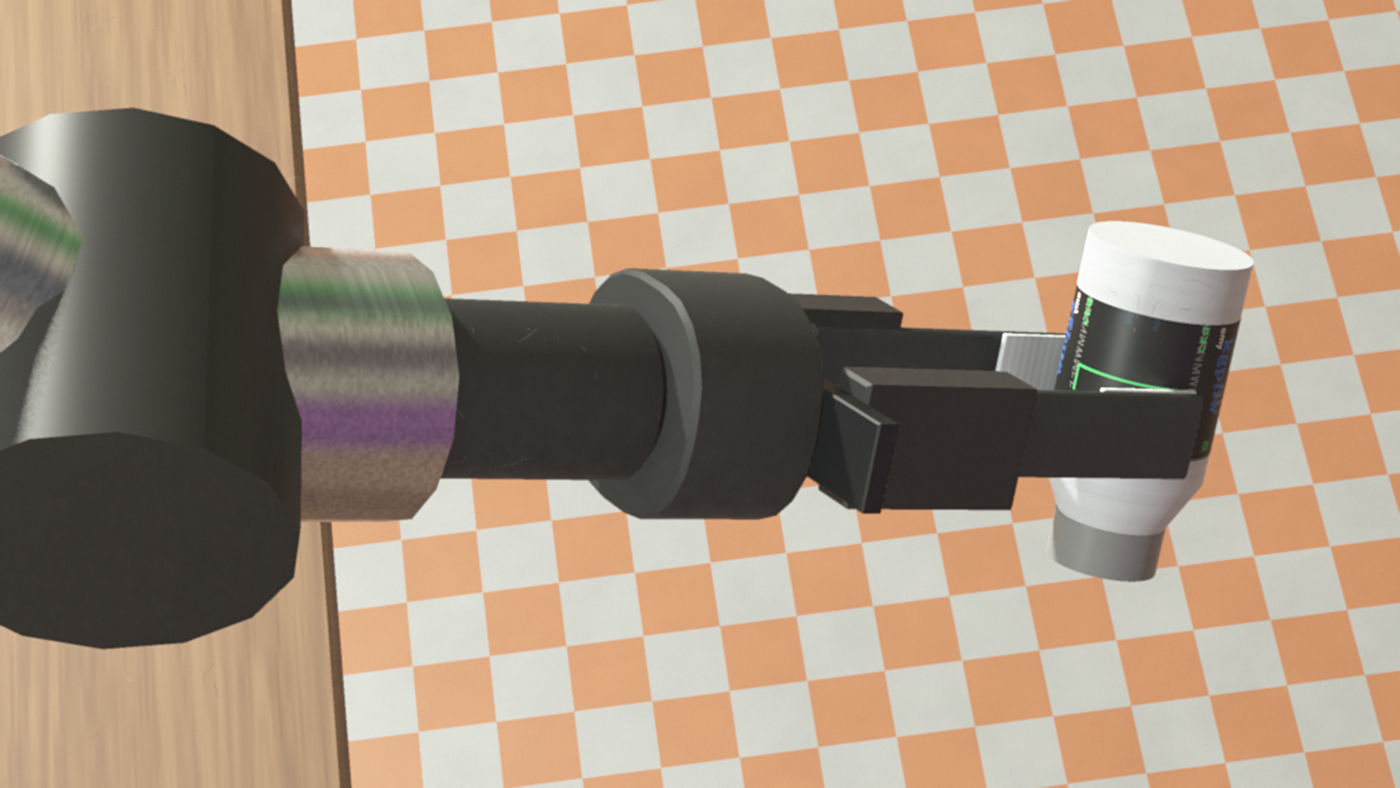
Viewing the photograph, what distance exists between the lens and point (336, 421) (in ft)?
2.765

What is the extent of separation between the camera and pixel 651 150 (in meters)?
2.635

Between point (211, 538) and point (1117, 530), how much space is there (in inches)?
10.83

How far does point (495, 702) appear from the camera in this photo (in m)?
2.369

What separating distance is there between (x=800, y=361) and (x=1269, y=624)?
151.4cm

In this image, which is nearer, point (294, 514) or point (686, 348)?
point (294, 514)

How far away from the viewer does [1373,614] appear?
2374 millimetres

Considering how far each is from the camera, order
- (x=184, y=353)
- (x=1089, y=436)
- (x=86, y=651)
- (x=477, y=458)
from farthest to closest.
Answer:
(x=86, y=651)
(x=1089, y=436)
(x=477, y=458)
(x=184, y=353)

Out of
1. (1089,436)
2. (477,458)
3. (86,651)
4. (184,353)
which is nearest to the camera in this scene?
(184,353)

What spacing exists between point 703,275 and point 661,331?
0.026m

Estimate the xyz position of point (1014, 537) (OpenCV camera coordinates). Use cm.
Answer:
(20.3, 9.3, 242.3)

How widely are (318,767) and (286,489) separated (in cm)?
56.6

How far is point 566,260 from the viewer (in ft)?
8.465

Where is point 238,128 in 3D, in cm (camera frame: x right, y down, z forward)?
(-19.2, -11.0, 155.6)

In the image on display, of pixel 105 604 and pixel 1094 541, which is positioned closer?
pixel 105 604

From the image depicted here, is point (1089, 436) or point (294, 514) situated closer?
point (294, 514)

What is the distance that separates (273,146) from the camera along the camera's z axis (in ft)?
5.083

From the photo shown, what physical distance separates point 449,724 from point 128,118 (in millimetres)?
1544

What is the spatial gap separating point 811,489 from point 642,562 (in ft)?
0.403

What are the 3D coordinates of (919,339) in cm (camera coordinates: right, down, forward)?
(5.8, -1.4, 98.4)

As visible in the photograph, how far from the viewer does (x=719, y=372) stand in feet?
2.930

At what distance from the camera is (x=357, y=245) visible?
8.523ft

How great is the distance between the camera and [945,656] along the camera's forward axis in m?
2.372
